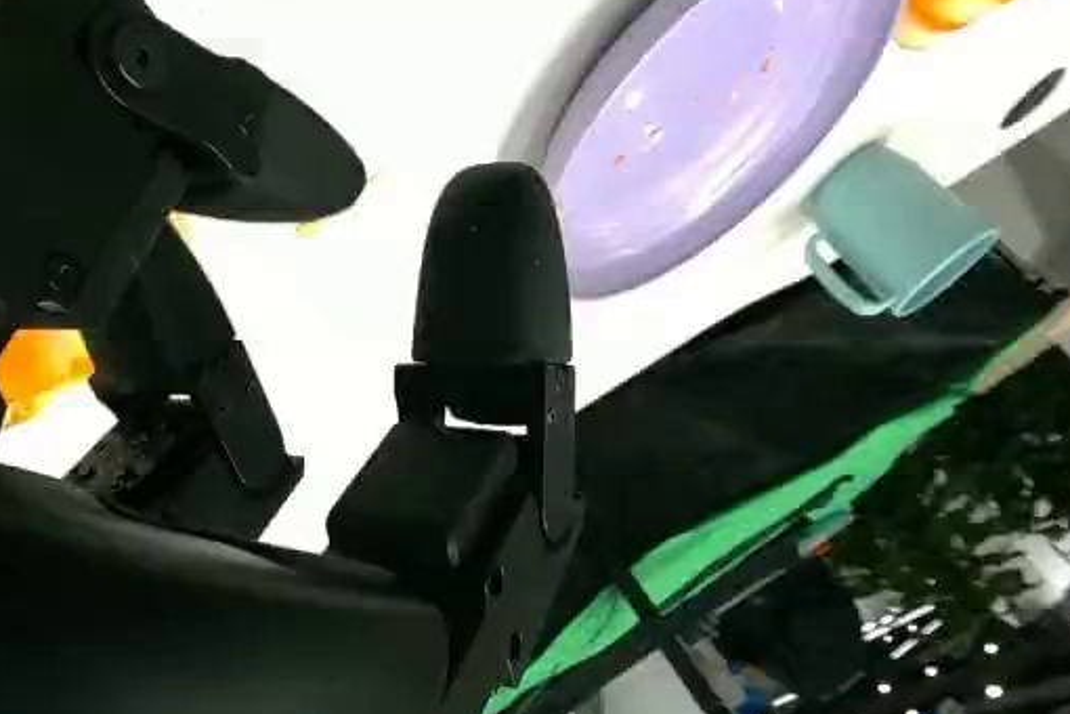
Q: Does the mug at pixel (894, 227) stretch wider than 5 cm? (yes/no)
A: yes
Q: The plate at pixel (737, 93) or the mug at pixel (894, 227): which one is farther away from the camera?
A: mug
